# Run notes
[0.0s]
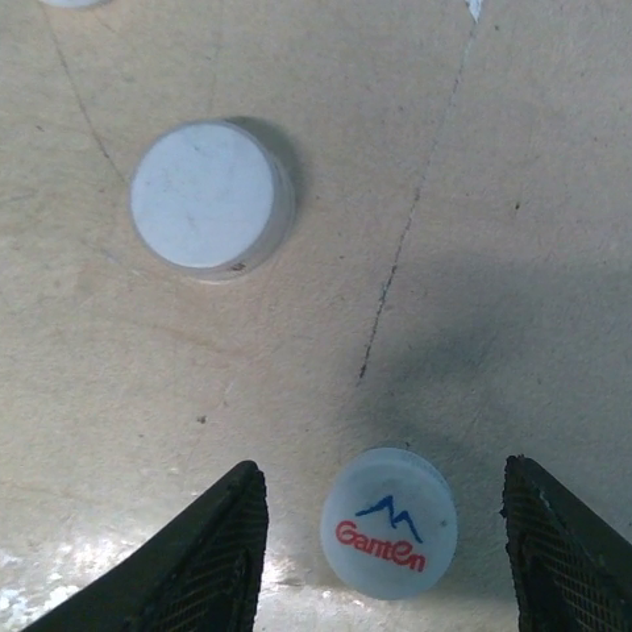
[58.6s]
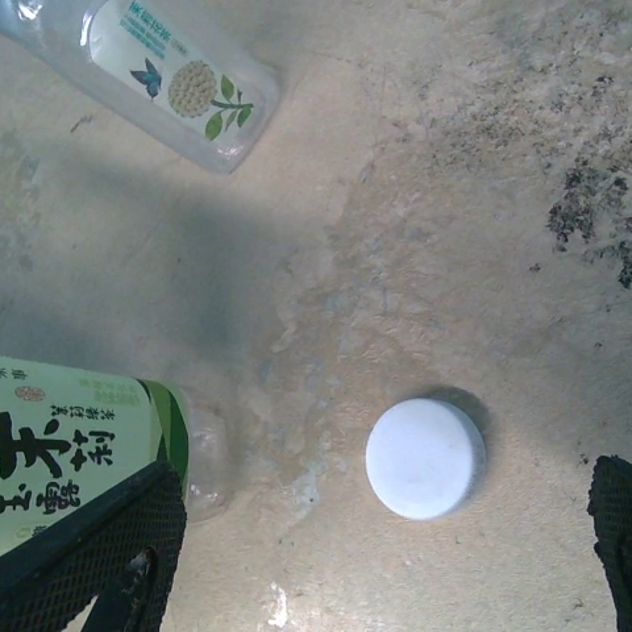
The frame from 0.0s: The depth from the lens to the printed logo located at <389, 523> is 11.4 centimetres.
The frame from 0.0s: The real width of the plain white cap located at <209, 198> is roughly 3.7 centimetres.
